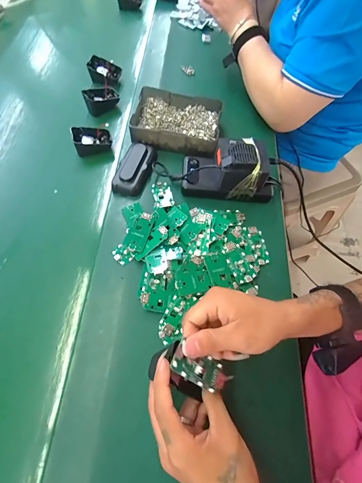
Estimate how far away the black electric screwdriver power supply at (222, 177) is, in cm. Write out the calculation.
Edges: (182, 169), (269, 169)
Real span: about 14.2 cm
Span in the image = 269 - 182 = 87 px
Focal length: about 270 px
Depth = focal length * real span / span in the image = 270 * 14.2 / 87 = 44.1 cm
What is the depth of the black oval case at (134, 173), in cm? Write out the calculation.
Edges: (146, 145), (123, 196)
Real span: about 9.7 cm
Span in the image = sqrt((146 - 123)^2 + (196 - 145)^2) = 56 px
Depth = focal length * real span / span in the image = 270 * 9.7 / 56 = 46.8 cm
